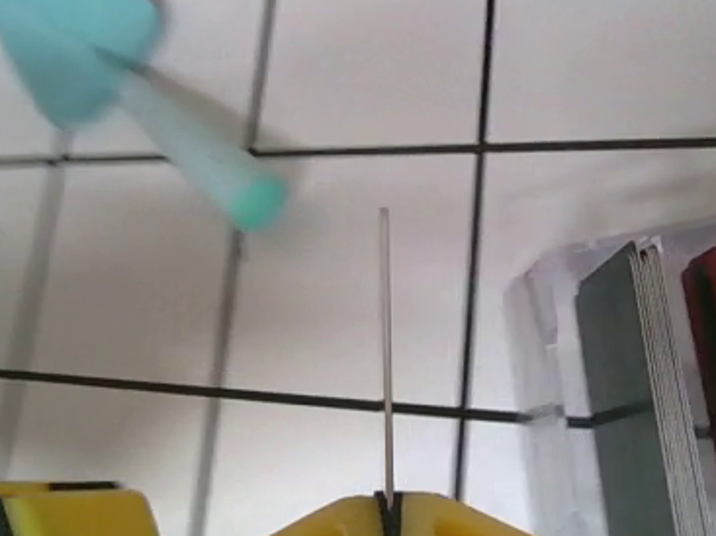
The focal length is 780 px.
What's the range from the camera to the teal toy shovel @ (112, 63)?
It's roughly 353 mm from the lens.
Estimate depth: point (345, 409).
Approximately 288 mm.
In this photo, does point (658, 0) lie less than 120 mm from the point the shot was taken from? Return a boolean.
false
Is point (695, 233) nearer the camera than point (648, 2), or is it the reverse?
The nearer one is point (695, 233).
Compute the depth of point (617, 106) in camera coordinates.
I'd estimate 281 mm.
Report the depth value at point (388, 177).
Approximately 305 mm.
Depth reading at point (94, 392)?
I'd say 326 mm.
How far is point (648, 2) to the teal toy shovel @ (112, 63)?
That's roughly 232 mm.
